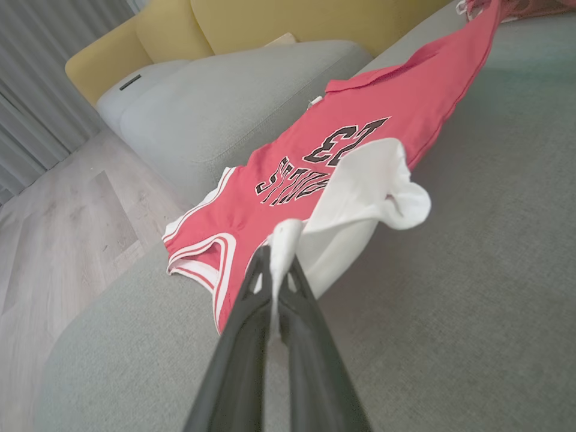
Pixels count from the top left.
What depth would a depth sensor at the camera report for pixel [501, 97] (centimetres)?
31.5 centimeters

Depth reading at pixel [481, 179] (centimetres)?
25.8 centimeters

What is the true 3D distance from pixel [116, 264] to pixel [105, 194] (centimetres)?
80.3 centimeters

